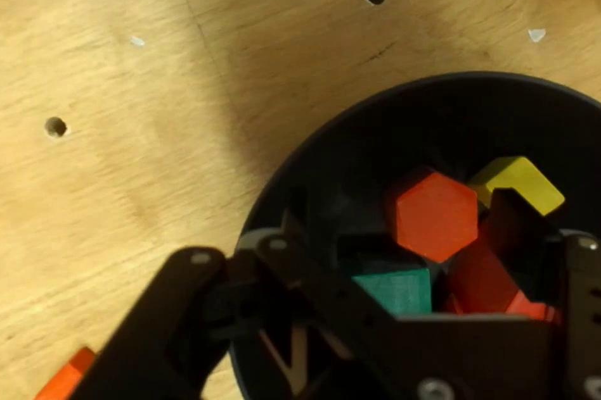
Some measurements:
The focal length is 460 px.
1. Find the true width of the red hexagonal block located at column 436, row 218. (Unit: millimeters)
39
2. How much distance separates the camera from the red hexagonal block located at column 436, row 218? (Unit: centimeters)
19
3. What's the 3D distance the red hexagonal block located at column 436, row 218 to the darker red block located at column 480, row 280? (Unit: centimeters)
4
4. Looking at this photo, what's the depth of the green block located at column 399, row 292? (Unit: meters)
0.20
